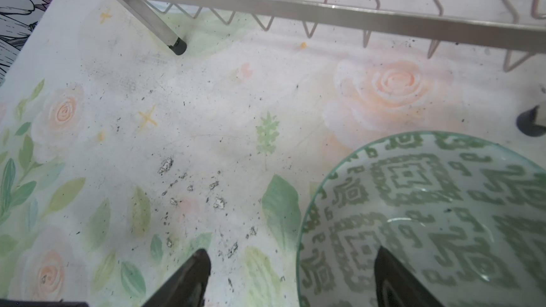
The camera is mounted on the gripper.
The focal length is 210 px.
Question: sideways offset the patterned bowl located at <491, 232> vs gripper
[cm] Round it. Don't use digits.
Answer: Eleven centimetres right

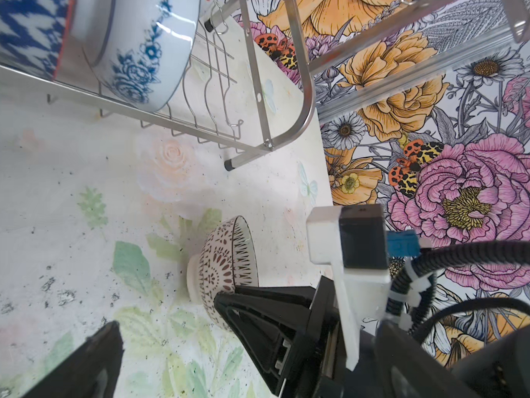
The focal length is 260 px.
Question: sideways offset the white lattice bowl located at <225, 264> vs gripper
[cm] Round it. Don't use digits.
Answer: Two centimetres left

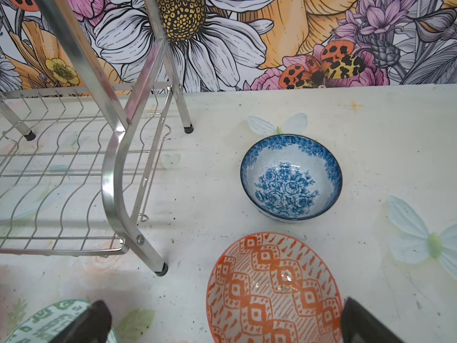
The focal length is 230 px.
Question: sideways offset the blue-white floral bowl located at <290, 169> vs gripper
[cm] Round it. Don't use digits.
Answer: Ten centimetres right

